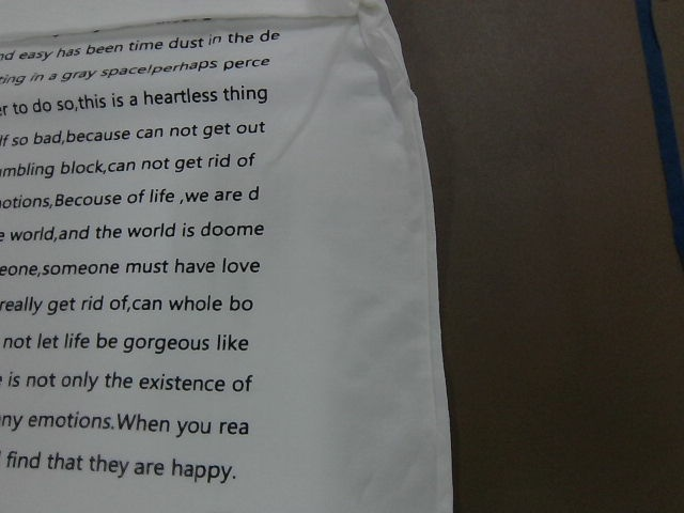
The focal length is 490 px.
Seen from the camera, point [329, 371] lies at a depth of 0.268 meters.
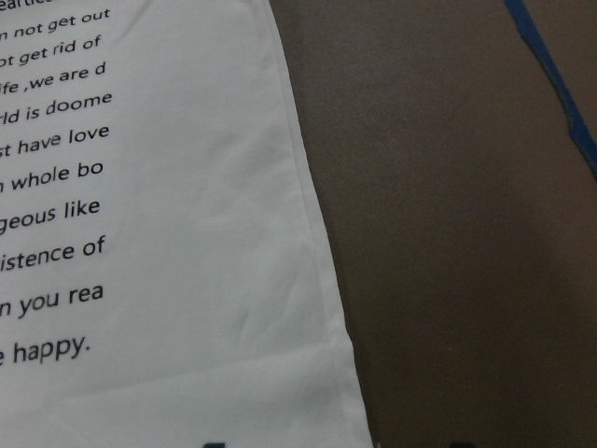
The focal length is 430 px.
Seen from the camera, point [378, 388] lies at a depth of 0.171 meters.
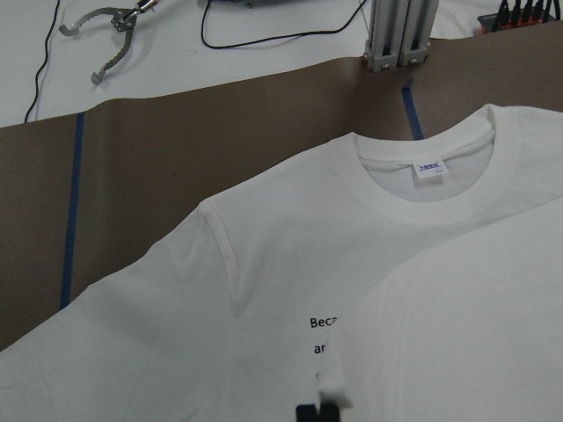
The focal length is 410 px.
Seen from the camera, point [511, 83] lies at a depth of 0.456 meters.
